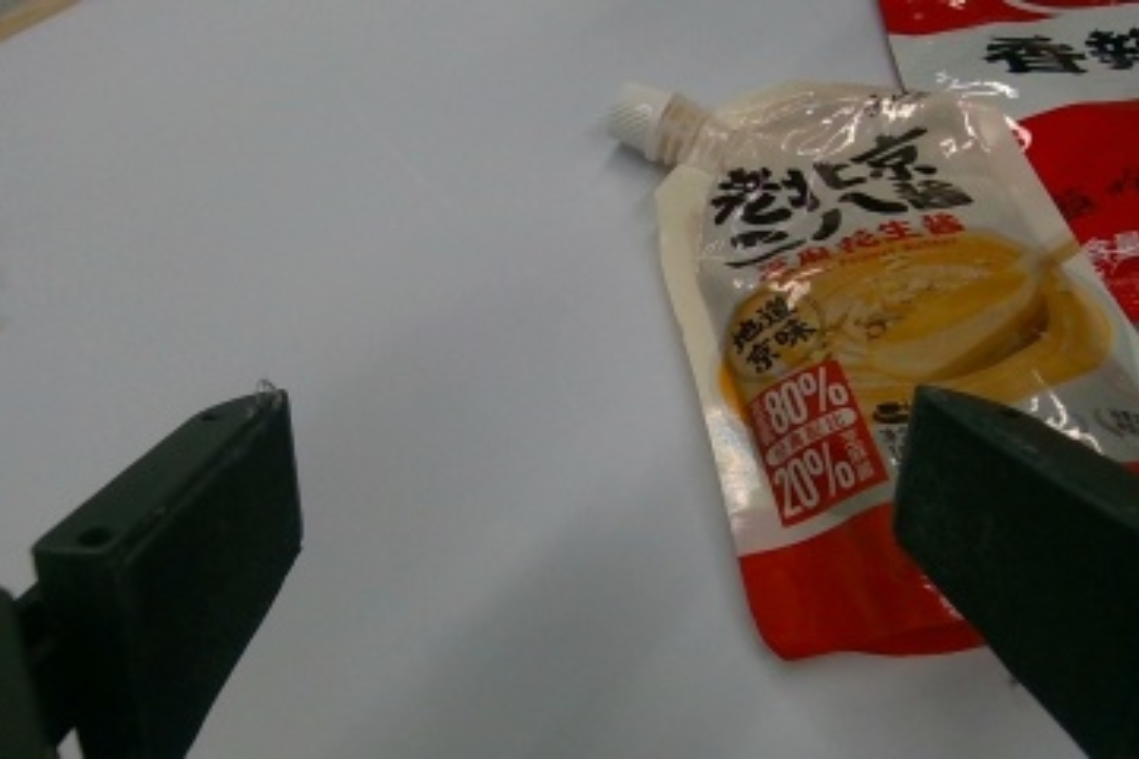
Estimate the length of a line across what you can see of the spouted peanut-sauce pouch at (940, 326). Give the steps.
Actual size ≈ 8.7 cm
Edges: (701, 396), (1102, 279)
Apparent size = √((1102 − 701)² + (396 − 279)²) = 418 px
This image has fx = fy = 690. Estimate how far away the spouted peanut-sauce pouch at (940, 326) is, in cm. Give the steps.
Distance from the camera = focal length × actual size ÷ apparent size = 690 × 8.7 ÷ 418 = 14.4 cm
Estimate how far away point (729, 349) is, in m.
0.16
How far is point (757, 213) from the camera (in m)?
0.18
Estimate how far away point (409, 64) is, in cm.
26.1
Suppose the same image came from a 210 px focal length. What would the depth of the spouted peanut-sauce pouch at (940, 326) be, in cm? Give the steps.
Distance from the camera = focal length × actual size ÷ apparent size = 210 × 8.7 ÷ 418 = 4.4 cm
